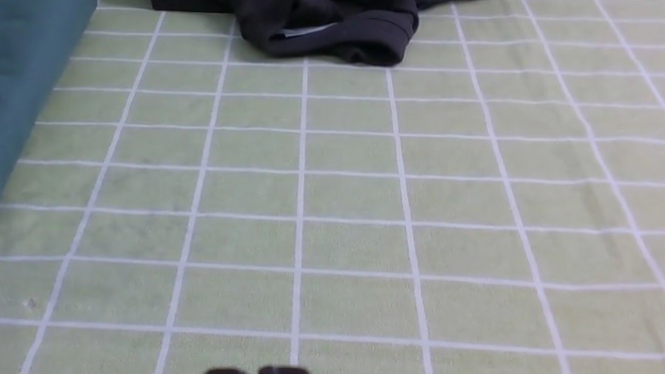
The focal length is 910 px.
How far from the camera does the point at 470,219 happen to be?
411 millimetres

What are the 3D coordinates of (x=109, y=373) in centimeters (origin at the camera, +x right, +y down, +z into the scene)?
(-7.9, 6.6, 31.7)

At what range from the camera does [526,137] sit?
1.555 ft

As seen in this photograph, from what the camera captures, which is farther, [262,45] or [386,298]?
[262,45]

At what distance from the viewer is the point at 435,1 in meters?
0.602

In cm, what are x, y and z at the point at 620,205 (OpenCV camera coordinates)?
(12.7, 0.8, 42.7)

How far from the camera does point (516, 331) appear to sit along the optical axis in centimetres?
35.0

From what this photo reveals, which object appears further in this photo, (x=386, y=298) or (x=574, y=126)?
(x=574, y=126)

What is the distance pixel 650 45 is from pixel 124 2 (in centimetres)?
33.0

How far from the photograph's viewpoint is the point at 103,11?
588 mm

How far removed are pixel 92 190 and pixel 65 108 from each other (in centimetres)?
8.2

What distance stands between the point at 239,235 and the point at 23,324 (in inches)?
3.94

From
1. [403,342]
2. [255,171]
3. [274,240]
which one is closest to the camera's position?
[403,342]

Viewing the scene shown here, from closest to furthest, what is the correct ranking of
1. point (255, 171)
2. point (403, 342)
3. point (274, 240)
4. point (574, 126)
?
point (403, 342)
point (274, 240)
point (255, 171)
point (574, 126)

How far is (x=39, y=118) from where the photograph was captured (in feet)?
1.530

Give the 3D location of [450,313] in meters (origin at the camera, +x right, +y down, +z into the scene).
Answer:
(0.045, 0.048, 0.357)

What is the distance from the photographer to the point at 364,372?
12.87 inches

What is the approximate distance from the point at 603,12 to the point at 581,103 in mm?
135

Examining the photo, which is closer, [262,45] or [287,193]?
[287,193]

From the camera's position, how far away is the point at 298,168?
0.439m

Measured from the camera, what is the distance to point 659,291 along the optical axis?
376mm

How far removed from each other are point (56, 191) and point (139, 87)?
4.21 inches

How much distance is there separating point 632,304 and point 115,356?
19.8cm
